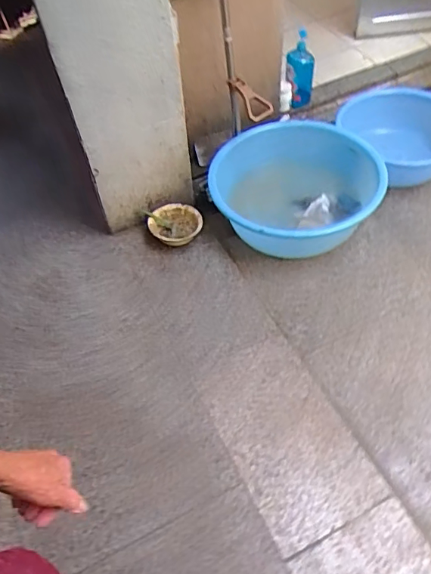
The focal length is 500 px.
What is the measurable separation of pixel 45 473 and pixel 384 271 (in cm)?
127.1

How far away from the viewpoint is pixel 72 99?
1306 millimetres

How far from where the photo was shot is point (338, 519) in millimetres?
1117

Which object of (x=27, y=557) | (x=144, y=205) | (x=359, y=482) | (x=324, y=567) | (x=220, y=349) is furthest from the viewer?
(x=144, y=205)

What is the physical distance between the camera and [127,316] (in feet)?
4.773

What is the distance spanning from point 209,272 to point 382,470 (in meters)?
0.744

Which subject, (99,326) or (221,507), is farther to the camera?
(99,326)

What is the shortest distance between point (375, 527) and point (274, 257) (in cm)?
81.1

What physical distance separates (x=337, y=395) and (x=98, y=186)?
0.916m

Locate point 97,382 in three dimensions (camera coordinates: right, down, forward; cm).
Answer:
(-31.7, 25.8, 134.7)

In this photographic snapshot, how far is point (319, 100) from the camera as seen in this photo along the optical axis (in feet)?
6.871

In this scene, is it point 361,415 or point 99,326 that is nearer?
point 361,415

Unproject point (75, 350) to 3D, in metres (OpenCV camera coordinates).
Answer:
(-0.399, 0.179, 1.418)

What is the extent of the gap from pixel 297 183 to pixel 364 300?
470 mm

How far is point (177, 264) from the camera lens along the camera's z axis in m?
1.611

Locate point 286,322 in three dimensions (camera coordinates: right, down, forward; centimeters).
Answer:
(20.6, 10.4, 144.4)

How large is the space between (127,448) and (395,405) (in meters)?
0.688

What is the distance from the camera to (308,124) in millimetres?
1690

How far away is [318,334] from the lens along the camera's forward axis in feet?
4.693

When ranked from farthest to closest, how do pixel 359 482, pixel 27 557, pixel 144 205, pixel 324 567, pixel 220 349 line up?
pixel 144 205, pixel 220 349, pixel 359 482, pixel 324 567, pixel 27 557

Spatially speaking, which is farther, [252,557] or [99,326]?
[99,326]

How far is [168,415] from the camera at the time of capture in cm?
128.1

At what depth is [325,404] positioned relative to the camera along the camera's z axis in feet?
4.256
